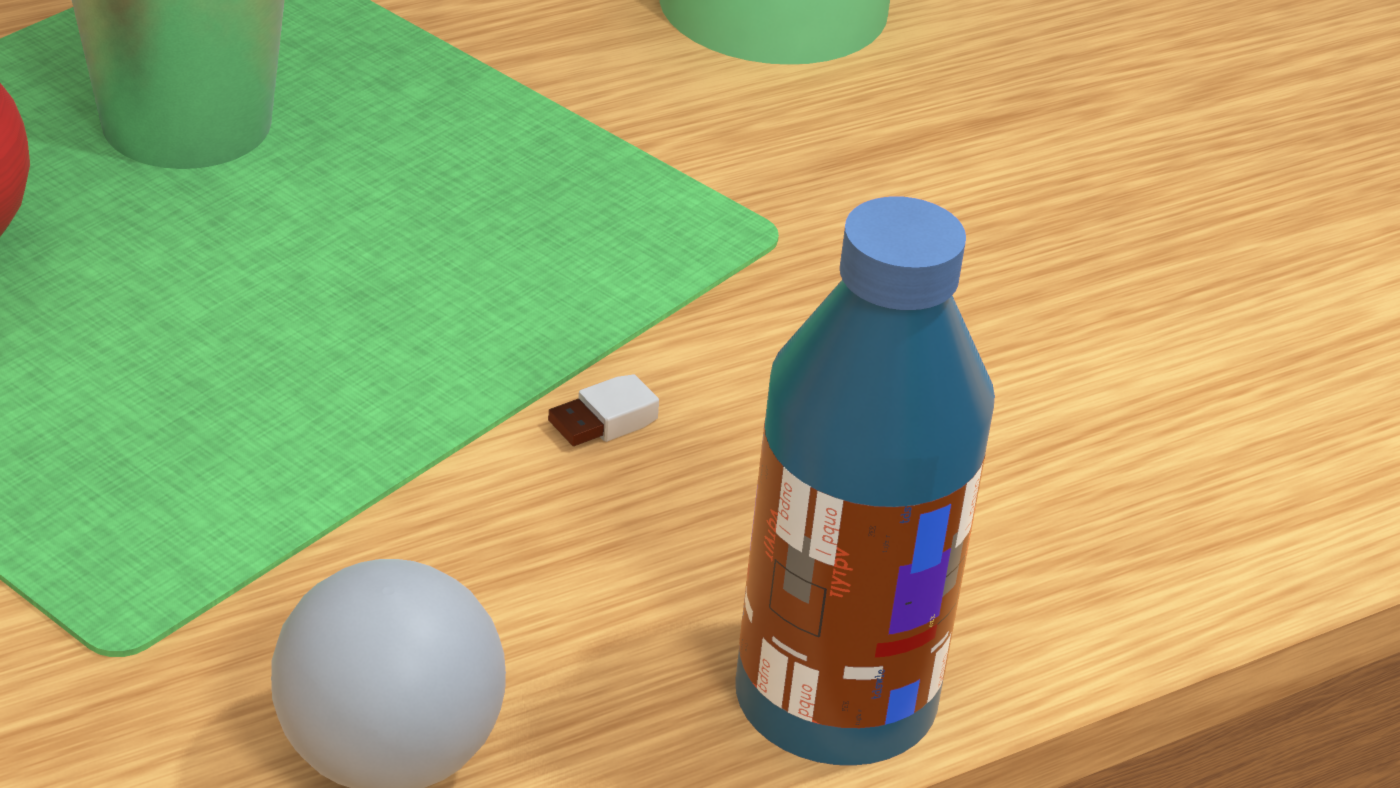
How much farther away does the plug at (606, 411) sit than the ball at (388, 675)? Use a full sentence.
How much farther the plug at (606, 411) is than the ball at (388, 675) from the camera: 156 millimeters.
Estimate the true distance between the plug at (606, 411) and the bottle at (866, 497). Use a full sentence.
The plug at (606, 411) and the bottle at (866, 497) are 175 millimeters apart.
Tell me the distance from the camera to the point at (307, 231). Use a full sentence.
The z-distance from the camera to the point at (307, 231) is 889 millimeters.
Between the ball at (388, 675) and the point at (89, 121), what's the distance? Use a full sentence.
Between the ball at (388, 675) and the point at (89, 121), the distance is 351 millimeters.
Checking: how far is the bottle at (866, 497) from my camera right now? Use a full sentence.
Measured from the camera, the bottle at (866, 497) is 655 millimeters away.
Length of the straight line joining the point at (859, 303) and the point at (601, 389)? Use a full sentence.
The segment joining the point at (859, 303) and the point at (601, 389) has a length of 194 millimeters.
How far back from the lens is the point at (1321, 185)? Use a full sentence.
Along the camera's viewing axis, the point at (1321, 185) is 961 millimeters out.
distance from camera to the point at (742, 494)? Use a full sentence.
In camera coordinates, the point at (742, 494) has a depth of 802 millimeters.
